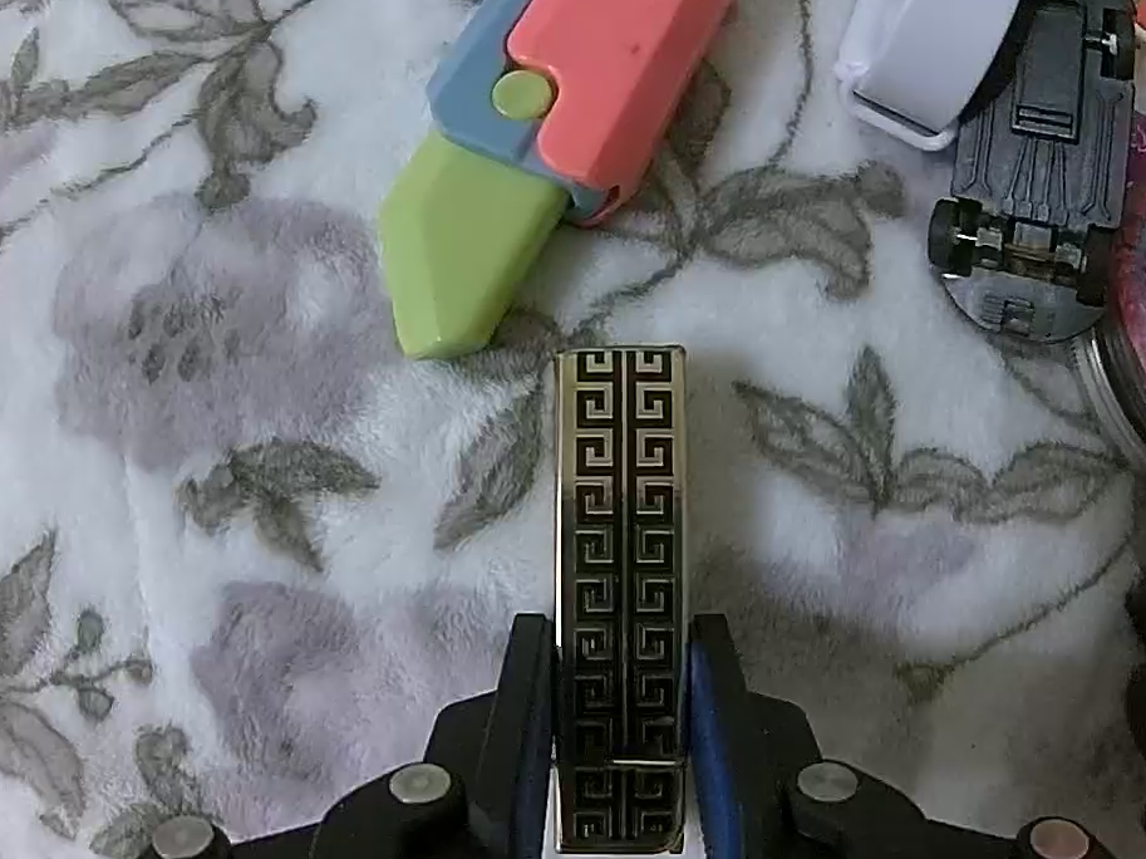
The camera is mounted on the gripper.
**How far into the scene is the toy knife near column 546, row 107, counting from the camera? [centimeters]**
12.3 cm

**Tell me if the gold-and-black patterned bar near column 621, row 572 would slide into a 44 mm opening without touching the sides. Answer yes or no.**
yes

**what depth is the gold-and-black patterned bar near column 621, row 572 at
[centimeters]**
11.7 cm

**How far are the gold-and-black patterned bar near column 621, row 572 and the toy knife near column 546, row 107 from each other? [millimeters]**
78 mm

